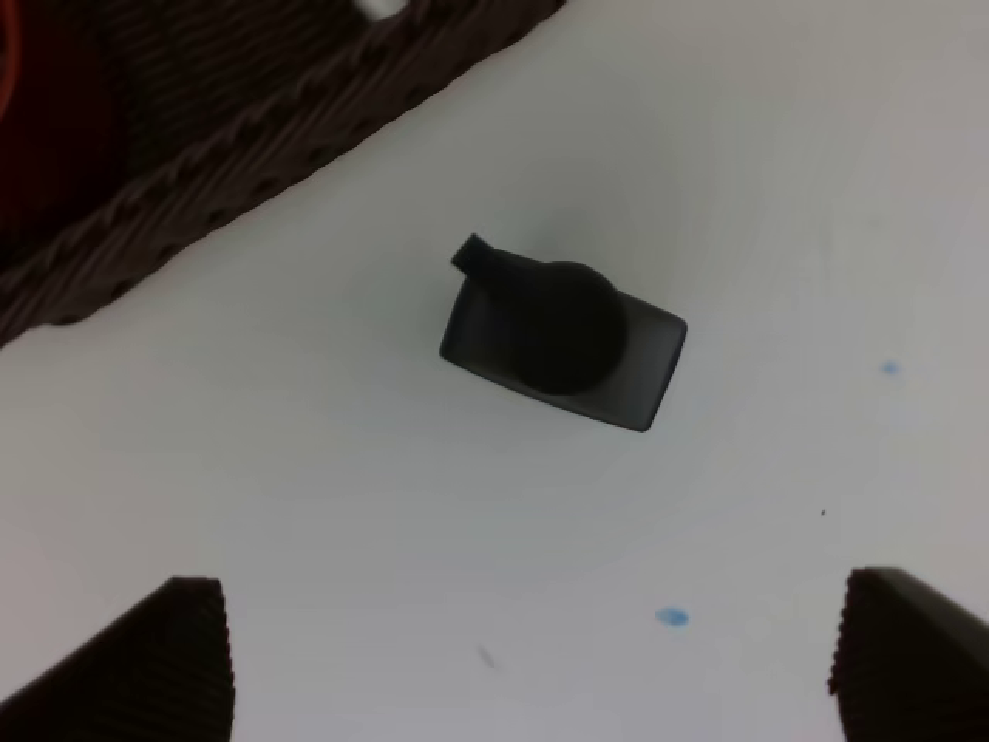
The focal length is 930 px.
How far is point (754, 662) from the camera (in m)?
0.335
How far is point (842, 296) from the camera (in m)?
0.330
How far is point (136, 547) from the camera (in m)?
0.350
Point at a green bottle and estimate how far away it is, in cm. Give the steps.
Pixel: (560, 328)
Edge pixels: (507, 326), (599, 273)
Span in the image = √((599 - 507)² + (326 - 273)²) = 106 px
Physical span ≈ 2.5 cm
Depth = focal length · physical span / span in the image = 930 · 2.5 / 106 = 21.9 cm
